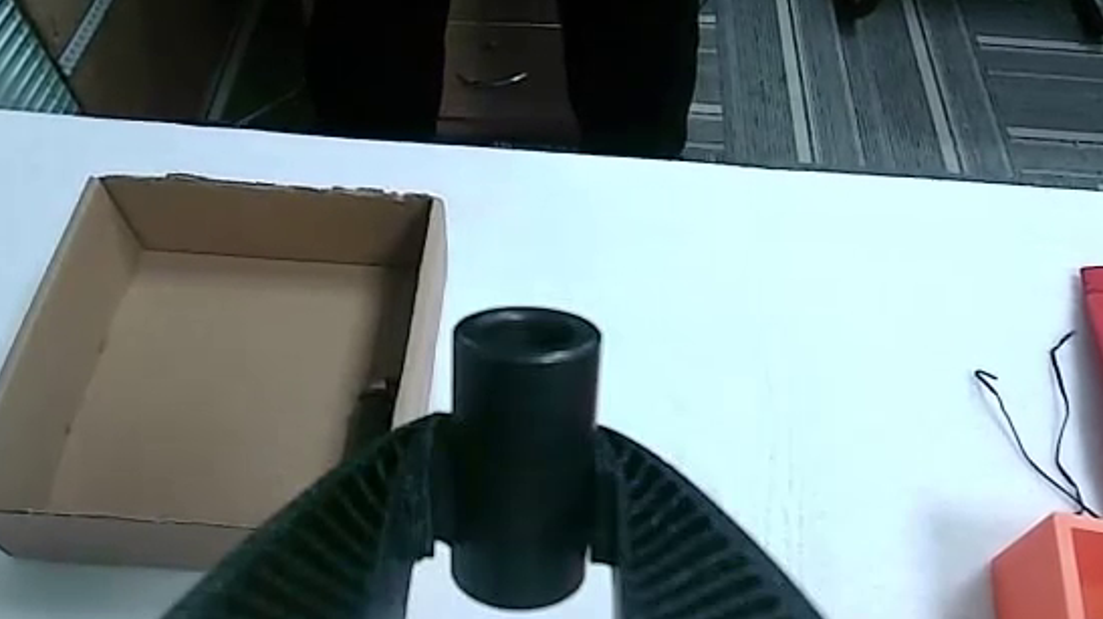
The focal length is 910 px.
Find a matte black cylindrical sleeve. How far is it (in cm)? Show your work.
Position in the image: (529, 428)
Endpoints: (524, 608), (527, 309)
Apparent size = √((527 − 524)² + (608 − 309)²) = 299 px
True size ≈ 4.7 cm
Depth = focal length × true size / apparent size = 910 × 4.7 / 299 = 14.3 cm
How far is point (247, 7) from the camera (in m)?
1.531
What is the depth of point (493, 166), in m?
0.459
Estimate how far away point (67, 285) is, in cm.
36.7
